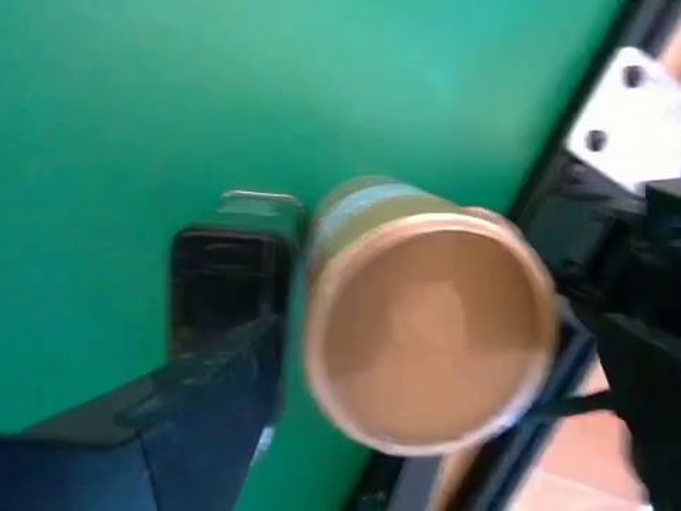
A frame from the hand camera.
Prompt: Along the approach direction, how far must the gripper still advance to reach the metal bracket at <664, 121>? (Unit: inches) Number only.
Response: 4.9

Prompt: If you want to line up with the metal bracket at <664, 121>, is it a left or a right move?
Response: right

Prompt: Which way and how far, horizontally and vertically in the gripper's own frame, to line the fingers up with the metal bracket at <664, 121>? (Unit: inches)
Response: 4.3 right and 1.6 up

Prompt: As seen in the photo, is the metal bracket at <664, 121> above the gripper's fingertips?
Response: yes

